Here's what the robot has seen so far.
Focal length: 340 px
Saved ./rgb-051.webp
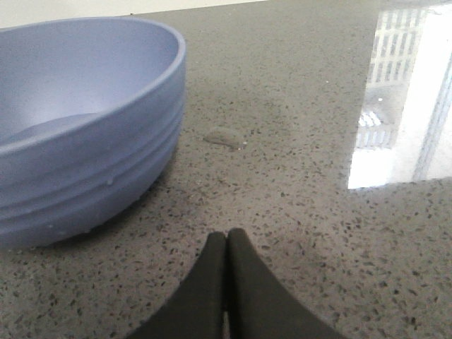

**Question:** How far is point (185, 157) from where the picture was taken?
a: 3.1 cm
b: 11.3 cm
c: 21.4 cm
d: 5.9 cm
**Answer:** c: 21.4 cm

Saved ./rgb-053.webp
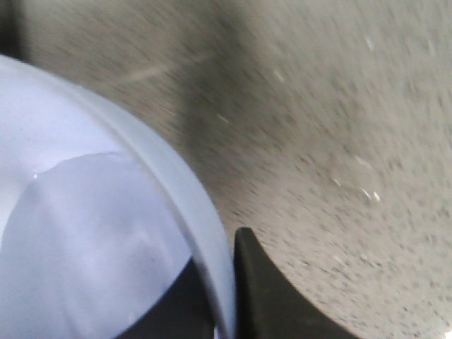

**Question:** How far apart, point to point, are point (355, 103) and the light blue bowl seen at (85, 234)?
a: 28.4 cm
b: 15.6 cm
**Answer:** b: 15.6 cm

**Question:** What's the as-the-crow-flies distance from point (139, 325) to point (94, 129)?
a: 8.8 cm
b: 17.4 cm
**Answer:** a: 8.8 cm

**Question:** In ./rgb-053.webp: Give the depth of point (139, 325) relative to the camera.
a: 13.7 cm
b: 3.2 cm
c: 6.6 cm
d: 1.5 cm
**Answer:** c: 6.6 cm

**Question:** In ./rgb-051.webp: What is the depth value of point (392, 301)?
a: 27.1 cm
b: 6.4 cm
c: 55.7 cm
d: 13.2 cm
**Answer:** d: 13.2 cm

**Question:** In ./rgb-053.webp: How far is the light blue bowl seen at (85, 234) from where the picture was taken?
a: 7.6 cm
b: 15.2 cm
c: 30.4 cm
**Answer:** b: 15.2 cm

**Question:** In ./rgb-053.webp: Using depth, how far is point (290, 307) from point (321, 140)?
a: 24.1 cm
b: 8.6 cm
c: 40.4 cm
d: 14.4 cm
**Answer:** d: 14.4 cm

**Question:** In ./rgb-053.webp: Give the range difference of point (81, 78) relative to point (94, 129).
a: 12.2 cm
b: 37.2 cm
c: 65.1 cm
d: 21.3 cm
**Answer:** a: 12.2 cm

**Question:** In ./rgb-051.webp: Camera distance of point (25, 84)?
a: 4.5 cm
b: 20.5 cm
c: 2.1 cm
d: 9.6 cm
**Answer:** b: 20.5 cm

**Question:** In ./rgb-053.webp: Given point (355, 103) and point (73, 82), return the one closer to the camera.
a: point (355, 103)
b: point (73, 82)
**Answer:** a: point (355, 103)

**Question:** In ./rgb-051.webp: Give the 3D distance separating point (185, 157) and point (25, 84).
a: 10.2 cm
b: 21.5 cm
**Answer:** a: 10.2 cm

